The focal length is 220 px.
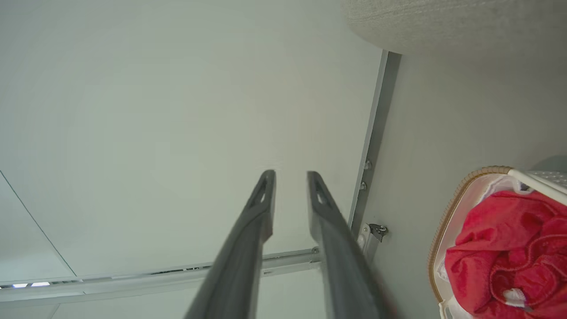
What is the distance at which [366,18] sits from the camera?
0.880ft

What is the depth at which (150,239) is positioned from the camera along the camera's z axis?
876mm

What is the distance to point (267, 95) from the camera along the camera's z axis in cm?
68.0

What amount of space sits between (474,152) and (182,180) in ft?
2.679

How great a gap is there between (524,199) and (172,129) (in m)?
0.802

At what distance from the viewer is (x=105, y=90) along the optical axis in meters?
0.594

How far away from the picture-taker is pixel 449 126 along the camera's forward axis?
0.516m

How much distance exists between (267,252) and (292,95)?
2.321 feet

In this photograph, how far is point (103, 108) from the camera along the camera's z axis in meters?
0.614

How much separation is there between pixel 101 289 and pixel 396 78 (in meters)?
1.358

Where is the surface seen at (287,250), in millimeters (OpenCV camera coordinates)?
(18, 348, 1059)

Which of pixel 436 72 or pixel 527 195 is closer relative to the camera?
pixel 527 195

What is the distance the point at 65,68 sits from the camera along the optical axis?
549 millimetres

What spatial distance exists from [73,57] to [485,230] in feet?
3.133

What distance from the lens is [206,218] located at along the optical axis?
869 mm

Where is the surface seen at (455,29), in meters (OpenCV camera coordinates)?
(0.140, -0.120, 0.174)

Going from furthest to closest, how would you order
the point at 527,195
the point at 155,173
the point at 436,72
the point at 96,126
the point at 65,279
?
the point at 65,279 > the point at 155,173 > the point at 96,126 > the point at 436,72 > the point at 527,195

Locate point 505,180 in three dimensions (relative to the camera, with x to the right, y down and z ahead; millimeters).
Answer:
(320, 5, 310)

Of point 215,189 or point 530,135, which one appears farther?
point 215,189

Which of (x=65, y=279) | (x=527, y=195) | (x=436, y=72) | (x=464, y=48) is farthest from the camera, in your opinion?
(x=65, y=279)

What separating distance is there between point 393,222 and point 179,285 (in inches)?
34.47

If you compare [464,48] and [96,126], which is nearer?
[464,48]

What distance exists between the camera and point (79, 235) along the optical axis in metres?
0.807
